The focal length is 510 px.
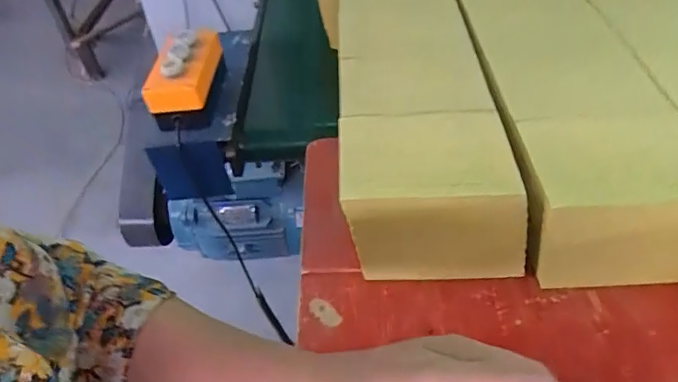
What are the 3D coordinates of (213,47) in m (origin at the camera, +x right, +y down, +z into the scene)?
(-0.165, -0.189, 0.678)

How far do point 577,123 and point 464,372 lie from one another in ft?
1.170

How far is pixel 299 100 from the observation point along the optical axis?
1.002 m

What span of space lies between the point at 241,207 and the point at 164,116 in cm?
60.0

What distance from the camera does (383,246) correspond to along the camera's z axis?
0.494m

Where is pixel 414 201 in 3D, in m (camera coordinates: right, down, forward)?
(0.066, 0.009, 0.453)

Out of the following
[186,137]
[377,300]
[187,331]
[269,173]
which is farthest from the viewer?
[269,173]

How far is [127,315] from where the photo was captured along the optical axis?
12.78 inches

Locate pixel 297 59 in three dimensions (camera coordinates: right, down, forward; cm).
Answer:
(-7.3, -23.2, 90.7)

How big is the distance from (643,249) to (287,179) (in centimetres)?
81.1

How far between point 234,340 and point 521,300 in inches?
12.11

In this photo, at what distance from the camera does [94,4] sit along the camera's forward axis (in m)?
2.108

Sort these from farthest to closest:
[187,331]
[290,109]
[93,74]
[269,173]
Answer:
[93,74] → [269,173] → [290,109] → [187,331]

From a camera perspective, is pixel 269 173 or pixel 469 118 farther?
pixel 269 173

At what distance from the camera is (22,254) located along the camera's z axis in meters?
0.254

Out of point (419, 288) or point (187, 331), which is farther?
point (419, 288)

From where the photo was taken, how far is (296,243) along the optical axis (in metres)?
1.282

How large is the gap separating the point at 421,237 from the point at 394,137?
0.115 metres

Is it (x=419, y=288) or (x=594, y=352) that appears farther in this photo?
(x=419, y=288)

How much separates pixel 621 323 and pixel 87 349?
44.6cm

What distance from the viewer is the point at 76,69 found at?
2077 mm

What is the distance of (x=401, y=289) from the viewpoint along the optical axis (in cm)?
52.3

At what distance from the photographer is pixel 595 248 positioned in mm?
470
